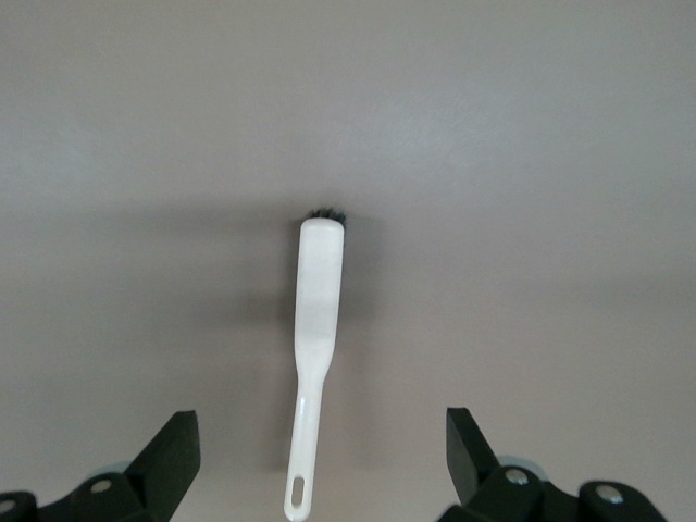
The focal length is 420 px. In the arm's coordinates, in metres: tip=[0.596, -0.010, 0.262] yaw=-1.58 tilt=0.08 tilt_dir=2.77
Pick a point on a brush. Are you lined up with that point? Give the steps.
Brush: at (320, 260)
Going straight down, the gripper lands at: (344, 272)
Gap right in the picture ≈ -0.019 m
Gap up in the picture ≈ 0.021 m
Picture right, in the arm's axes = (cos(yaw), sin(yaw)) = (cos(-1.58), sin(-1.58)) = (-0.009, -1.000)
Picture up, in the arm's axes = (-sin(yaw), cos(yaw)) = (1.000, -0.009)
Move = gap right × picture right + gap up × picture up = -0.019 × (-0.009, -1.000) + 0.021 × (1.000, -0.009) = (0.021, 0.019) m
New position = tip + move = (0.596, -0.010) + (0.021, 0.019) = (0.617, 0.009) m
Distance to move = √(0.021² + 0.019²) = 0.028 m
Lined up (within 0.02 m)? 0.028 ≥ 0.02, so no
